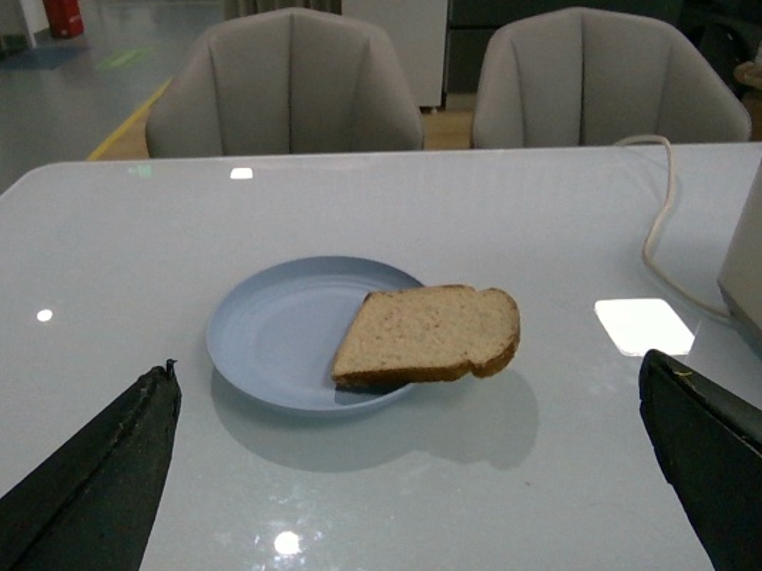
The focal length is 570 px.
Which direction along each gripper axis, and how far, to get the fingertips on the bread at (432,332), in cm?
Shift 6.0cm to the right, 21.1cm down and 26.2cm forward.
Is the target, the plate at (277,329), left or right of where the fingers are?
The answer is left.
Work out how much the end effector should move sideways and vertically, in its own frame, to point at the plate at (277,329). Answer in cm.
Move 6.6cm to the left and 25.1cm down.
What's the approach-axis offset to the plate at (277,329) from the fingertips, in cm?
31.4cm in the pointing direction.
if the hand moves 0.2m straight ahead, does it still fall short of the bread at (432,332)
yep
